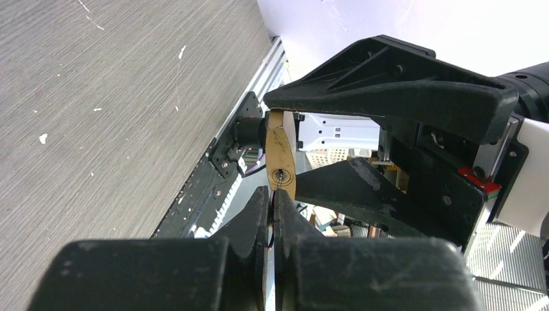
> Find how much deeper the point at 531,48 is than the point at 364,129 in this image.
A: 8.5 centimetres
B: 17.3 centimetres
A
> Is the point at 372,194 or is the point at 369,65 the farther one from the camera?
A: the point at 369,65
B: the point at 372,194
B
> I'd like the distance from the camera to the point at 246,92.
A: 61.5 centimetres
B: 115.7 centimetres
A
